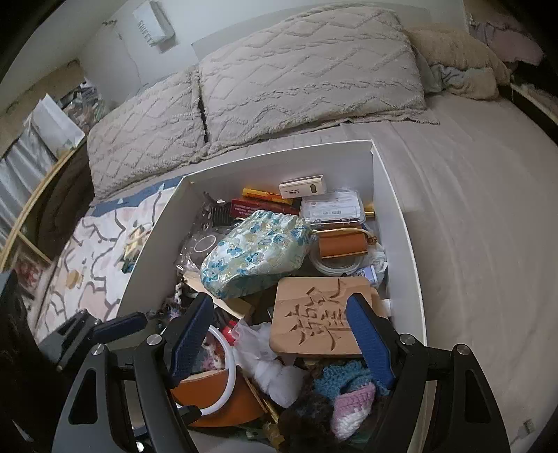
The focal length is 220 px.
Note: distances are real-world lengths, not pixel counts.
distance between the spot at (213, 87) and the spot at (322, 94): 347 mm
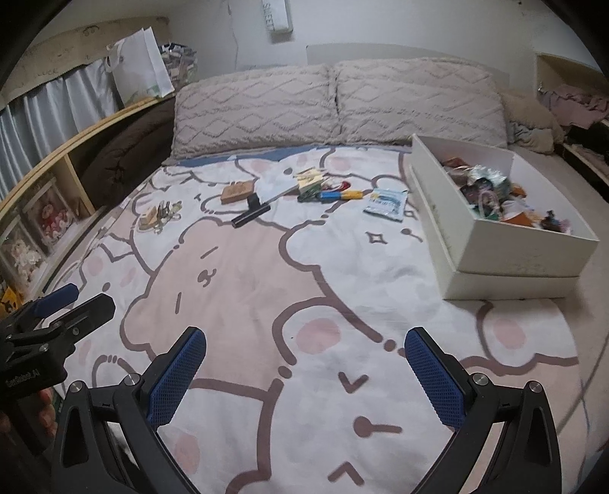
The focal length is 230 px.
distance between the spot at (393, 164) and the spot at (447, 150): 134 mm
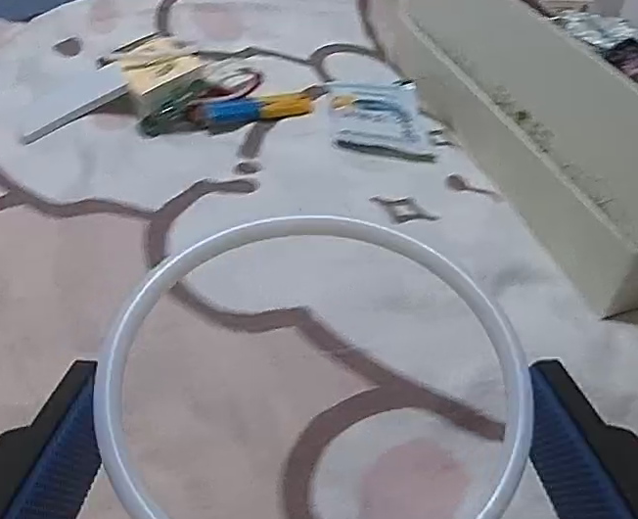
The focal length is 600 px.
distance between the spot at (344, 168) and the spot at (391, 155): 39 mm
